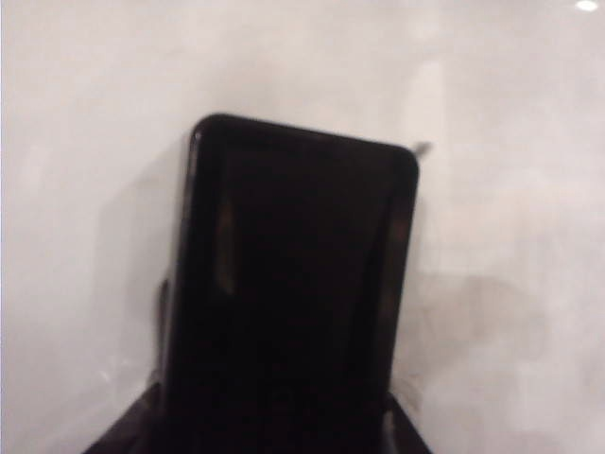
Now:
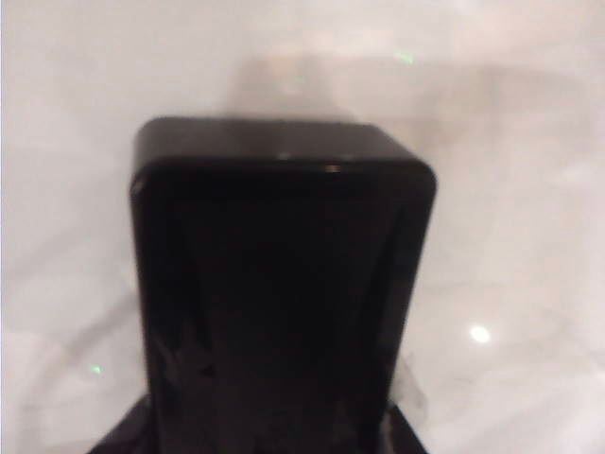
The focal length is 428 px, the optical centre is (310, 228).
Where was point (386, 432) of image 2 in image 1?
on the gripper
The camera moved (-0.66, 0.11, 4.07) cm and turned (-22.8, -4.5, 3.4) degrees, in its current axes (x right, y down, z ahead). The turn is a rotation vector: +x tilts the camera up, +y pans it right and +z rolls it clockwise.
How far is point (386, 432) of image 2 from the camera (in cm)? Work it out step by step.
Match in image 1: it moves with the camera, so can't triangulate
Depth by eye ≈ 8.2 cm
